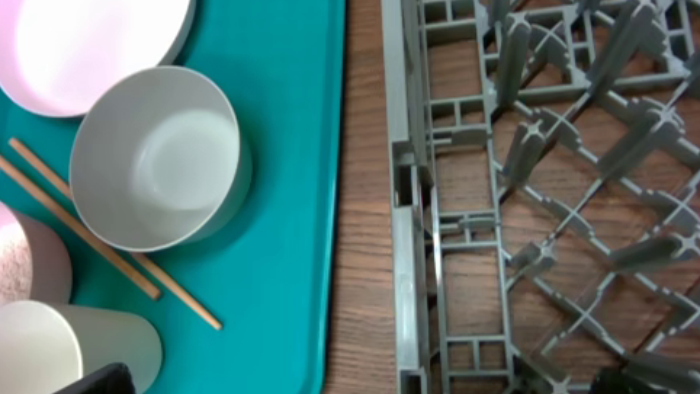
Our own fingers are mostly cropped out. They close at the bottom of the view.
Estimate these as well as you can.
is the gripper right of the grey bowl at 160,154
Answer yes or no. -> yes
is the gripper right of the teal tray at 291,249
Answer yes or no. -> yes
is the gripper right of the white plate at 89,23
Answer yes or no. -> yes
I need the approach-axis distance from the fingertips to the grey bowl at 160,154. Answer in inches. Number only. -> 10.0
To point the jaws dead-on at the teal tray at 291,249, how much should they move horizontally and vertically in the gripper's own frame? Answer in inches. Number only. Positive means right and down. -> [-1.8, 3.0]
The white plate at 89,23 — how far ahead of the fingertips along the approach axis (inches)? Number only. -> 13.3
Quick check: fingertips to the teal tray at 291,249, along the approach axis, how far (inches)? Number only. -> 7.9
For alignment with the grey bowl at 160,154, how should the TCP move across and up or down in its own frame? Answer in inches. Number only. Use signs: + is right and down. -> [-5.7, 1.1]
